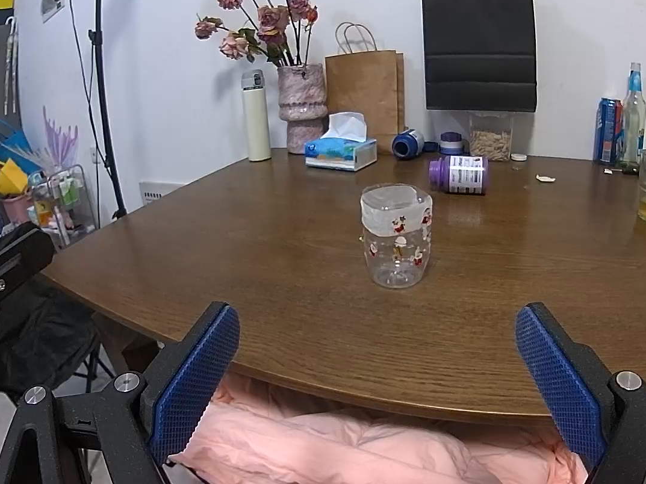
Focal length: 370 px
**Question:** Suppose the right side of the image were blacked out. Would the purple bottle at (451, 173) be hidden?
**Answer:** Yes

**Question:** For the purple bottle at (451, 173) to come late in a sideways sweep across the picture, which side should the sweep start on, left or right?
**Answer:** Left

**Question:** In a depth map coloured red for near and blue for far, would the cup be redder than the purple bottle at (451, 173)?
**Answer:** Yes

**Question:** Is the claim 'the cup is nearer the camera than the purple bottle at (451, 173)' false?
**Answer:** No

